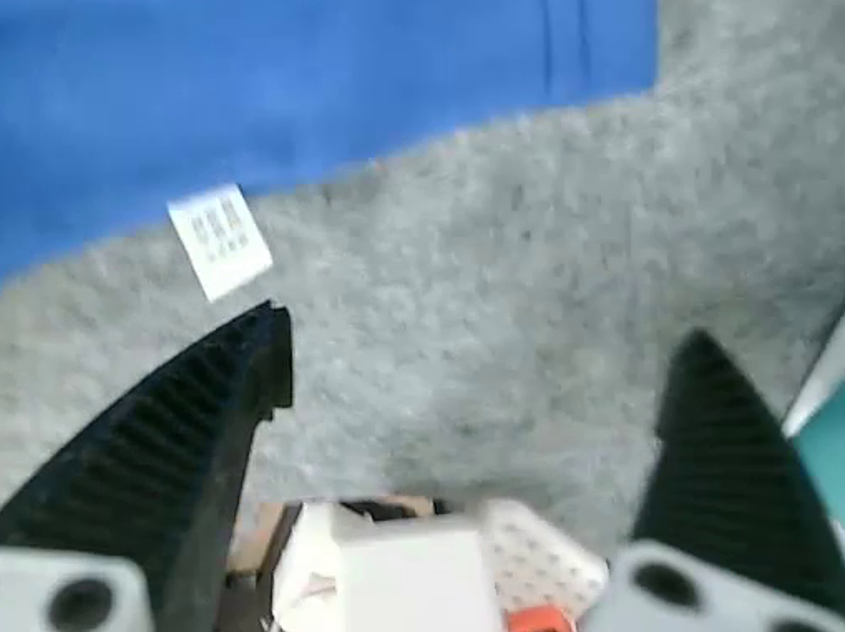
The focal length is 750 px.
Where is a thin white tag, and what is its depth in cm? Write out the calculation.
Pixel: (221, 241)
Endpoints: (188, 254), (255, 222)
Apparent span = sqrt((255 - 188)**2 + (254 - 222)**2) = 74 px
Real span ~ 1.8 cm
Distance from the camera = focal length * real span / apparent span = 750 * 1.8 / 74 = 18.2 cm
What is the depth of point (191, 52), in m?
0.144
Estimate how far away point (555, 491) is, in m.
0.227
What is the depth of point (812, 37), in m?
0.141
